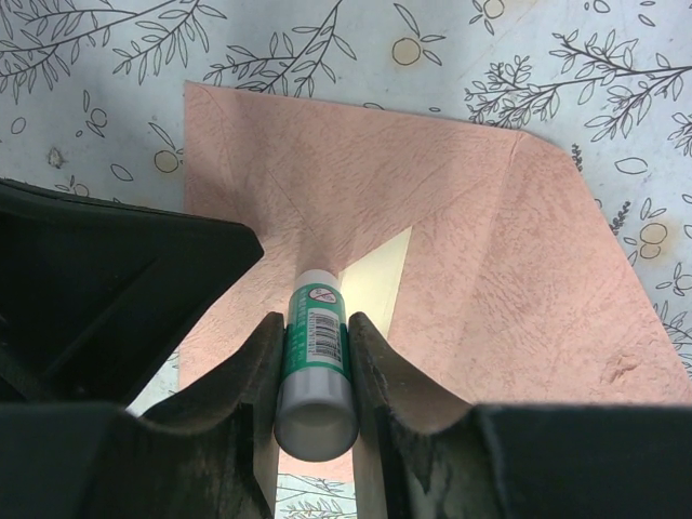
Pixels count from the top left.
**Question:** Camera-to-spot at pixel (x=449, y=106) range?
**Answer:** 15.3 cm

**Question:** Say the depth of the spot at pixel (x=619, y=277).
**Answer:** 17.2 cm

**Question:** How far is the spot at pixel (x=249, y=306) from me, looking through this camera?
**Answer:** 18.1 cm

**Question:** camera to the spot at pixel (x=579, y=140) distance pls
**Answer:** 15.6 cm

